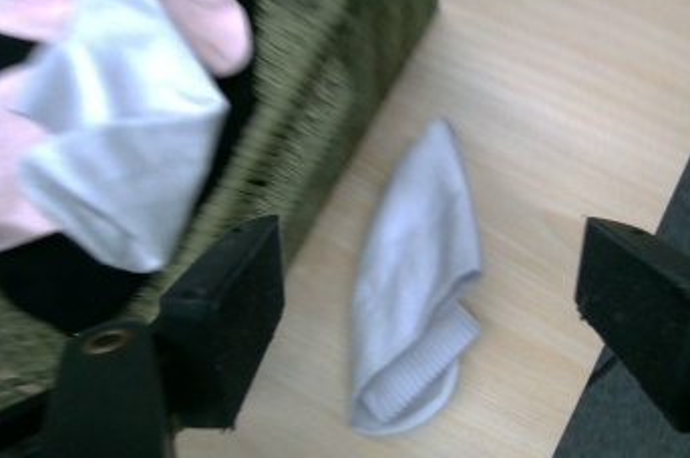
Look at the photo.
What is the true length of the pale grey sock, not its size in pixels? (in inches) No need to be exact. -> around 6 inches
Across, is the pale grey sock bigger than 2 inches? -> yes
